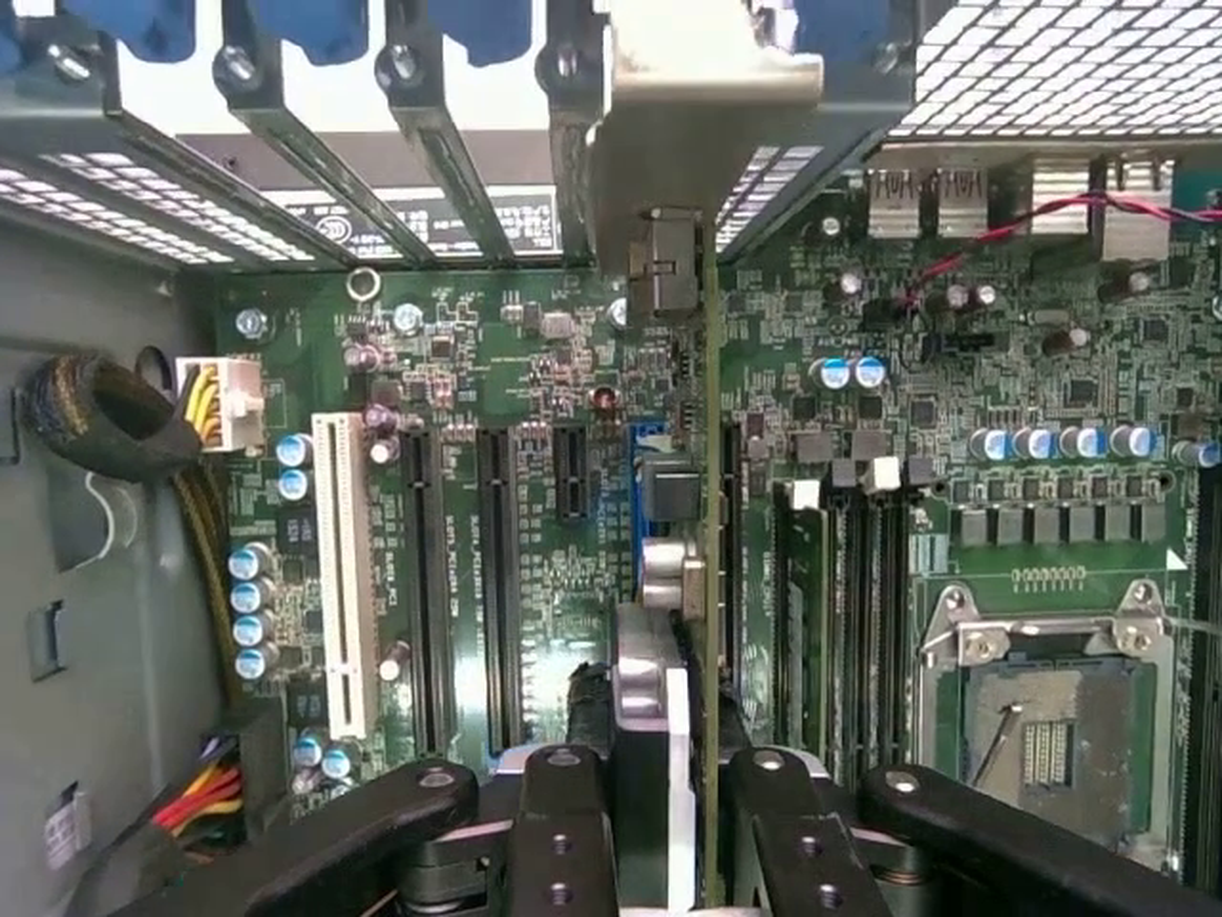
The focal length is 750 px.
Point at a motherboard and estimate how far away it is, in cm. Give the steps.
Location: (965, 482)
Endpoints: (231, 524), (1200, 524)
Apparent size = 1200 - 231 = 969 px
Real size ≈ 27.2 cm
Depth = focal length * real size / apparent size = 750 * 27.2 / 969 = 21.1 cm
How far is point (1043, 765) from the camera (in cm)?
21.6
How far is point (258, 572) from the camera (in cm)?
19.8
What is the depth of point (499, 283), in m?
0.202
